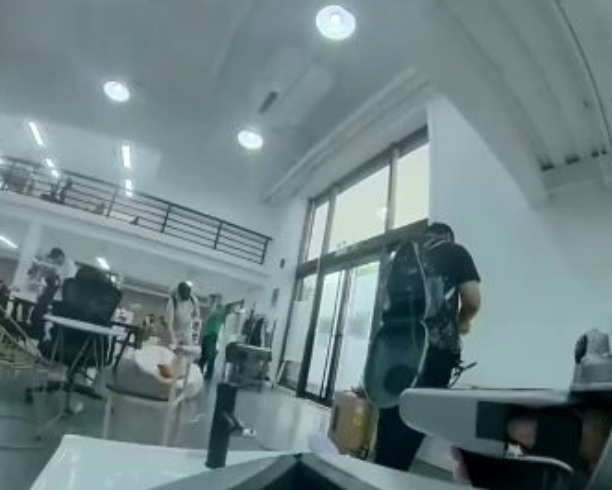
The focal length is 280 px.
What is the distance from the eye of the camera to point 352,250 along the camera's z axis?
462.9 centimetres

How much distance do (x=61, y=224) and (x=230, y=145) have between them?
11.985ft

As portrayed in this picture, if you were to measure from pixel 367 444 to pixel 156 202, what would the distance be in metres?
5.683

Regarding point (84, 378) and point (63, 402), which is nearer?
point (63, 402)

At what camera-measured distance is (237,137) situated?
5.664 m

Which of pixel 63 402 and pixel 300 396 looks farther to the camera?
pixel 300 396

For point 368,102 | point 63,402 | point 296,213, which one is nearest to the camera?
point 63,402

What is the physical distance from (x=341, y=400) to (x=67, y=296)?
2635 millimetres

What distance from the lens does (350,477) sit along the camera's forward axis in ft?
0.222

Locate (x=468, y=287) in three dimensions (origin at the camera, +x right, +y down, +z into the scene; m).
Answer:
(0.942, 0.206, 1.500)

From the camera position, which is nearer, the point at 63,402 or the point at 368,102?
the point at 63,402

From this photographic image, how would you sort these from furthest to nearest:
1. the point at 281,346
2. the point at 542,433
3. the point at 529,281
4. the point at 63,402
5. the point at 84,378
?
the point at 281,346
the point at 529,281
the point at 84,378
the point at 63,402
the point at 542,433

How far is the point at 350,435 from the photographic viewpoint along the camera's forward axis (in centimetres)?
204.9

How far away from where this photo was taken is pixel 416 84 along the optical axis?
3815 millimetres

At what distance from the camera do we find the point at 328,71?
13.927 ft

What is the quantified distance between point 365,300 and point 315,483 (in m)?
4.224

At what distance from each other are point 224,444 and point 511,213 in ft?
9.731

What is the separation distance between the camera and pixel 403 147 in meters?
4.568

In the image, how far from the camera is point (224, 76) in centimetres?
449.9

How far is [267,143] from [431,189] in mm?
3549

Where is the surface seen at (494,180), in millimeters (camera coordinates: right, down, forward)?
(1904, -746, 2672)

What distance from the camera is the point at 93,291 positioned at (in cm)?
198.5

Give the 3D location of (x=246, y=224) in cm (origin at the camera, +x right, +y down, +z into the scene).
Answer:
(-133.0, -48.6, 640.0)
